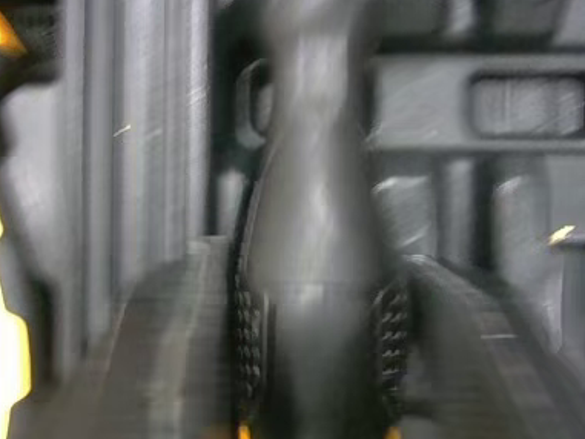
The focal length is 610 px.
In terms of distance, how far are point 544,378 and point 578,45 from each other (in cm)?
7.3

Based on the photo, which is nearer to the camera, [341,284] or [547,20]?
[341,284]

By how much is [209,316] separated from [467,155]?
2.44 inches

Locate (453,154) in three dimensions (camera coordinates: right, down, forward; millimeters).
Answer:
(30, -12, 112)

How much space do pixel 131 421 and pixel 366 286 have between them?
0.117 feet

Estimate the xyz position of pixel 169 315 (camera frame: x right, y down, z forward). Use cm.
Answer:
(-1.5, 1.1, 7.2)

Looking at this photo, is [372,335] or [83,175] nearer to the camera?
[372,335]

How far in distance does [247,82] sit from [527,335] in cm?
6.9

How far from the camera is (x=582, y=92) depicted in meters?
0.113

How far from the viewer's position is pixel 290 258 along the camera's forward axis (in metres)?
0.080

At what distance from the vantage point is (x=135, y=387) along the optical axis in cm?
6.0

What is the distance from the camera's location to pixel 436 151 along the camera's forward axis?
4.42 inches

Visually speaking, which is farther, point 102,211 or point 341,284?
point 102,211

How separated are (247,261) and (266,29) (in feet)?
0.117

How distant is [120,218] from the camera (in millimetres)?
106

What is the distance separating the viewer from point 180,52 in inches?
4.19

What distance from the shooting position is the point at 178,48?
0.349ft

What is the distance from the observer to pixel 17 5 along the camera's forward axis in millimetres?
119

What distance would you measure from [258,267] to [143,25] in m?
0.053

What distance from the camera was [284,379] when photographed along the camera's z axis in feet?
0.260

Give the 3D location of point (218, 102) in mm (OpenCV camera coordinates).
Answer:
(-13, -21, 109)
